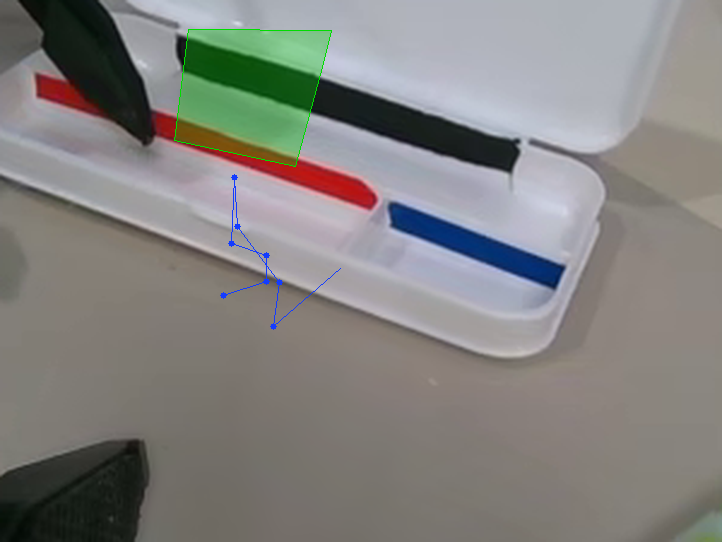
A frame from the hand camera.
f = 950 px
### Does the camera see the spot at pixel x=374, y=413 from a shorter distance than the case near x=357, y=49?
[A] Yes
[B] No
A

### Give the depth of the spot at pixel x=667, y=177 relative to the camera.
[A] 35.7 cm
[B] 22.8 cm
A

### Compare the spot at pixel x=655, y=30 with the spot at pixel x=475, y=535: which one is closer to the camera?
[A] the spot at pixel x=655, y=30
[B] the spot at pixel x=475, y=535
B

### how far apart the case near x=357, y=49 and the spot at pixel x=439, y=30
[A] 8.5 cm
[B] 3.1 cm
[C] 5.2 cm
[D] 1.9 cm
B

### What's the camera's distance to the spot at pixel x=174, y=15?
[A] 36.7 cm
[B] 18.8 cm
A

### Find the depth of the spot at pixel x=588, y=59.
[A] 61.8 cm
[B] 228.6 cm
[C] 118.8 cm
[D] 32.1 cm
D

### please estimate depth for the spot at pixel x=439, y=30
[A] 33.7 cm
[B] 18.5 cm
A

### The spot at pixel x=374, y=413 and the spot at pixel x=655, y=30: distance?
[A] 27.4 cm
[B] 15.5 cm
B

